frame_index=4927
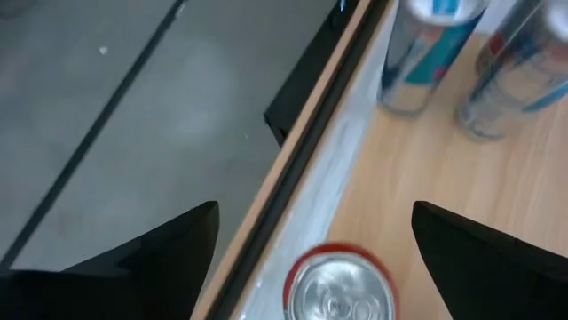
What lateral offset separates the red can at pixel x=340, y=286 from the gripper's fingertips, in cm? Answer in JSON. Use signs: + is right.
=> {"right_cm": 1.7}
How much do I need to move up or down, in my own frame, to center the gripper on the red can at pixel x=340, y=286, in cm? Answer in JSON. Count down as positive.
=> {"down_cm": 5.1}
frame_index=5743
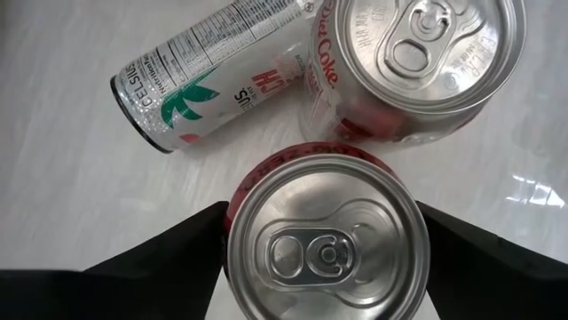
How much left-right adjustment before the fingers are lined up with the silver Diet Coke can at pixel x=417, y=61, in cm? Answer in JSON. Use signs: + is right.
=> {"right_cm": 2.7}
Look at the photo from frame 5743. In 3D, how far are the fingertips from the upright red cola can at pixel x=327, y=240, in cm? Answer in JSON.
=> {"estimate_cm": 3.0}
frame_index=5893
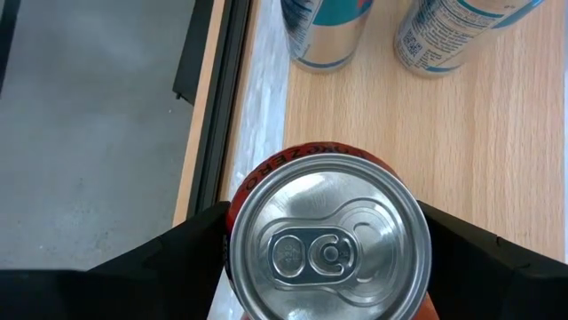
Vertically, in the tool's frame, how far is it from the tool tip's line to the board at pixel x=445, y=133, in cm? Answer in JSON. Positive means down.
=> {"down_cm": -0.6}
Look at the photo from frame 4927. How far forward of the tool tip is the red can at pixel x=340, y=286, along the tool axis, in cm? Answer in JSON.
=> {"estimate_cm": 1.6}
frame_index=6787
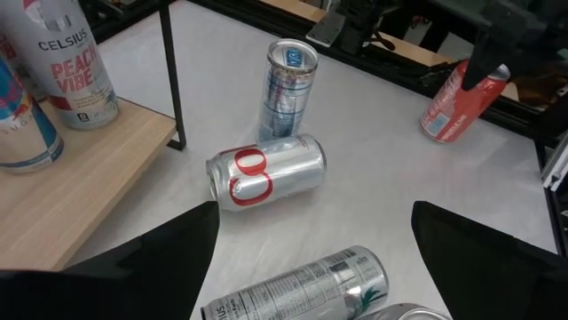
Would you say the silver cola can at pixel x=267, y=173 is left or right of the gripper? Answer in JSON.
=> {"estimate": "left"}
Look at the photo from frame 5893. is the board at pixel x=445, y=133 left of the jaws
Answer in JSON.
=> {"estimate": false}
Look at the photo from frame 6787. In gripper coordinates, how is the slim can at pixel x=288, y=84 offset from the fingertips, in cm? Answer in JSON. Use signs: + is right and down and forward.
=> {"right_cm": -0.9, "down_cm": -3.0, "forward_cm": 20.6}
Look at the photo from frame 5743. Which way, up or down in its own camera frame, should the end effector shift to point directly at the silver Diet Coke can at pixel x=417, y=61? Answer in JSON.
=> {"estimate": "up"}
